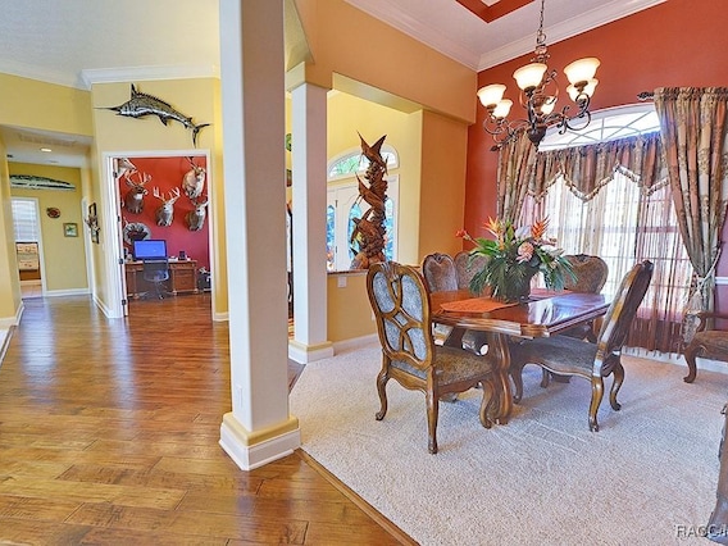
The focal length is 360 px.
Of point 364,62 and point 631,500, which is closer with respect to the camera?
point 631,500

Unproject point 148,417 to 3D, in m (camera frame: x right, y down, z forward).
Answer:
(-1.47, 0.98, 2.44)

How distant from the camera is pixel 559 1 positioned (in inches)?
146

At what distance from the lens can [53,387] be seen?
2897 mm

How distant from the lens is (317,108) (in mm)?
3410

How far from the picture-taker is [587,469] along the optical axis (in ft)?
6.31

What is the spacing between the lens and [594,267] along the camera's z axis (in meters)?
3.27

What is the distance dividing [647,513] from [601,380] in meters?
0.78

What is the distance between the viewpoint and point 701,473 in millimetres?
1905

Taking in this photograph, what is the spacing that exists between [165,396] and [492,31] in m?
5.02

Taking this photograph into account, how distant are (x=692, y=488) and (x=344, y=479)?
1701mm

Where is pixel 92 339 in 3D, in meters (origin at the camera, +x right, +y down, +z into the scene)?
(-3.30, 0.80, 4.35)

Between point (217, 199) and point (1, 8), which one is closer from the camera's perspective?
point (1, 8)

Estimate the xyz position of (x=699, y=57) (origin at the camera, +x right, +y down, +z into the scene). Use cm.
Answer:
(303, -195, 333)

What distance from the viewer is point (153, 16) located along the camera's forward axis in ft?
11.9

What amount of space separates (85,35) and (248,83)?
3.73 m

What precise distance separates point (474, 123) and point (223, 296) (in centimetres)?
432

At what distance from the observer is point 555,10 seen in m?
3.84

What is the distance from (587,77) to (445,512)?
271 cm

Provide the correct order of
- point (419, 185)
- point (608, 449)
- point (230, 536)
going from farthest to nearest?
point (419, 185)
point (608, 449)
point (230, 536)

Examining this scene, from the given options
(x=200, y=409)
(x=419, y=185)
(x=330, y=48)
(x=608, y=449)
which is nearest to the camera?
(x=608, y=449)

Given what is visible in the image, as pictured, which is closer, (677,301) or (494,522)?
(494,522)

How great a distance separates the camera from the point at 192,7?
3508mm
